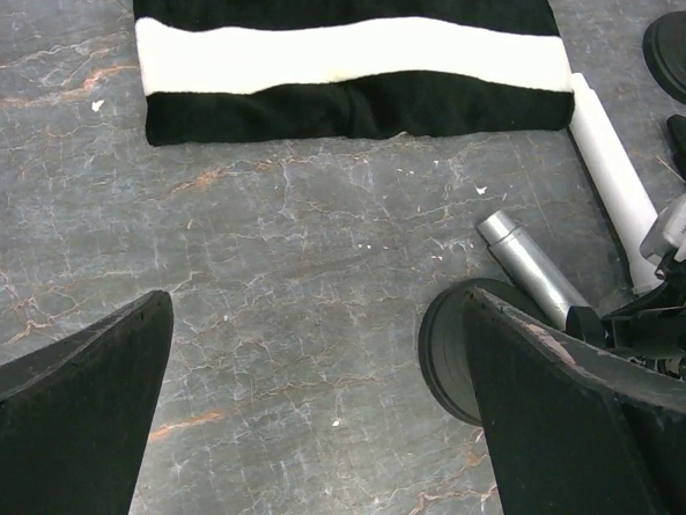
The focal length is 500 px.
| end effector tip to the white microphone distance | 15.2 inches |
